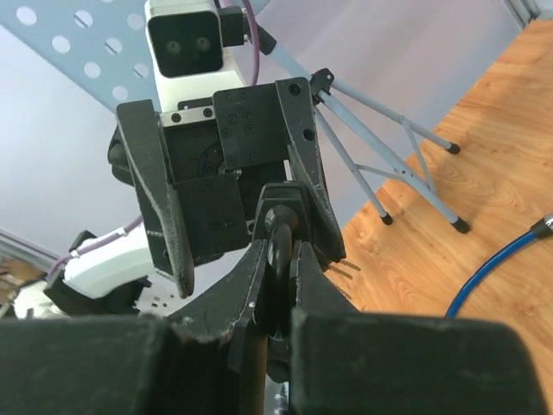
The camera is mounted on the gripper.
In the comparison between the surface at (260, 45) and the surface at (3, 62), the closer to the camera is the surface at (260, 45).
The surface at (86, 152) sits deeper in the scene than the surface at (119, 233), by 286 millimeters.
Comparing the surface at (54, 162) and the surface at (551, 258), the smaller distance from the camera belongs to the surface at (551, 258).
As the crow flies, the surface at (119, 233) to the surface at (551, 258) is 532 millimeters.
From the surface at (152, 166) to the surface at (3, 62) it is 634 millimeters.
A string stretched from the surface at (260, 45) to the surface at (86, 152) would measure 433 millimeters.
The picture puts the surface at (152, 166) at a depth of 201 millimeters.
